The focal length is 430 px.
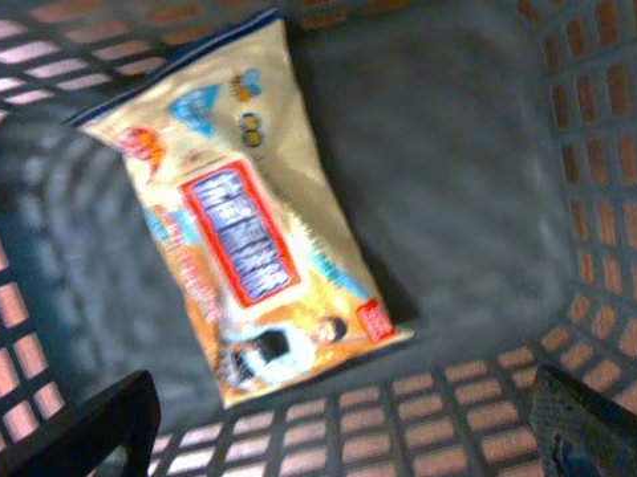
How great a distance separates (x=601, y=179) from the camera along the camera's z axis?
0.756ft

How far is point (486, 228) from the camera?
0.938ft

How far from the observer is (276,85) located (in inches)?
9.67

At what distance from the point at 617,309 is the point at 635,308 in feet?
0.04

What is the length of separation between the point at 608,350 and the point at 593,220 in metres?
0.08

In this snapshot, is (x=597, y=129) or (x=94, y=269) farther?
(x=94, y=269)

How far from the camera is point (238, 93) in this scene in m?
0.24

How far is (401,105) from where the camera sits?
0.28m

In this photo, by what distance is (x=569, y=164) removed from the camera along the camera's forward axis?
0.26 metres

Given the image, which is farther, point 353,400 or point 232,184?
point 353,400

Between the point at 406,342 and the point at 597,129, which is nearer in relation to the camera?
the point at 597,129

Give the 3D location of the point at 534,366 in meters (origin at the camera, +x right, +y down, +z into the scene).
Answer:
(0.134, 0.080, 0.258)

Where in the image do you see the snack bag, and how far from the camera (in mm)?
(247, 252), 262 mm

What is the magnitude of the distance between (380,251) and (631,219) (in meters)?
0.15

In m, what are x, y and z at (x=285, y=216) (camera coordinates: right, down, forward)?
(-0.019, -0.013, 0.259)

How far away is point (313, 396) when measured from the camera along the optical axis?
291 mm

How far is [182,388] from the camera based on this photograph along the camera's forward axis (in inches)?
12.32

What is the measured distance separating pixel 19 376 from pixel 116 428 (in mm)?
249
